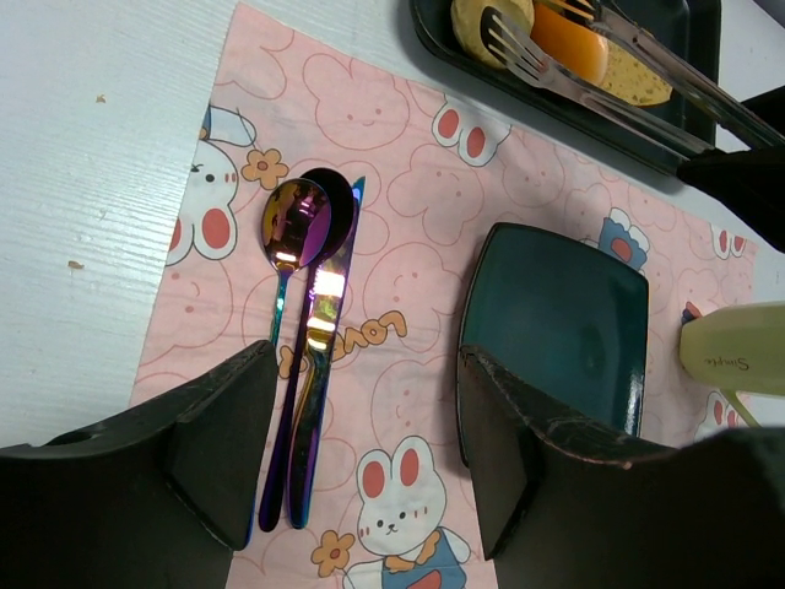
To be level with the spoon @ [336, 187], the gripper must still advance 150 millimeters.
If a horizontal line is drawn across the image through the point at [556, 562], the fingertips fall above it.
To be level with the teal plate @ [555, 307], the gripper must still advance 142 millimeters.
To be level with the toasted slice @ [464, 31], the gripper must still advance 280 millimeters.
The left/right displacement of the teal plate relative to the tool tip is 133 millimeters right.
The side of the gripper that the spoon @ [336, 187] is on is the left.
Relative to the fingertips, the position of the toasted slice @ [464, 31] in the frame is higher.
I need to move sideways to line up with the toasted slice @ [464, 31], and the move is 61 millimeters right.
